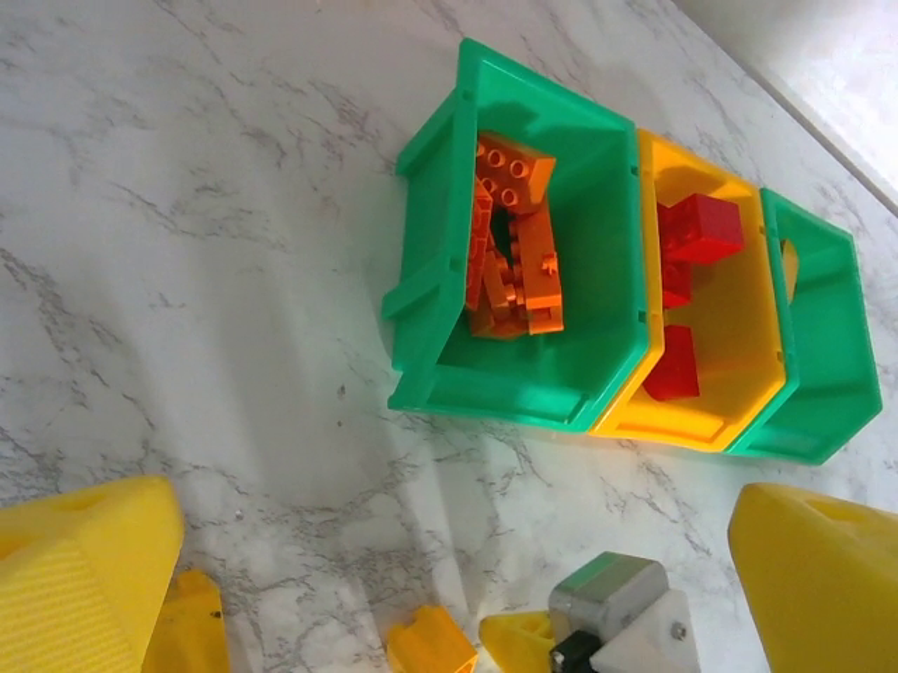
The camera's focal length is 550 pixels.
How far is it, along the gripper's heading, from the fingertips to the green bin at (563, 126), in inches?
10.5 in
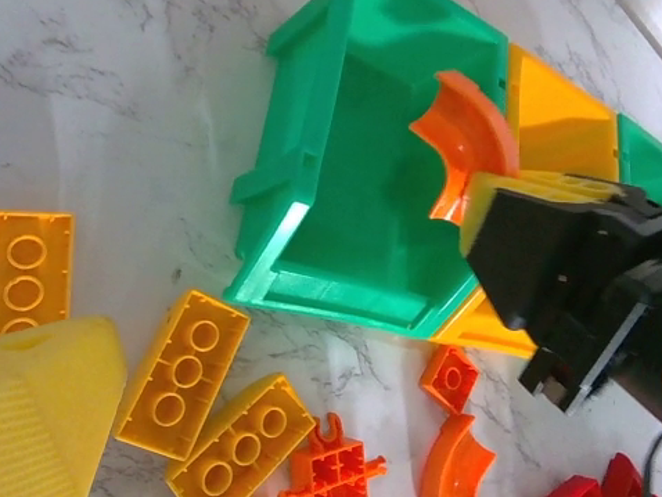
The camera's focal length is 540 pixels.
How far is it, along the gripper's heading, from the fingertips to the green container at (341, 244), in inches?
7.3 in
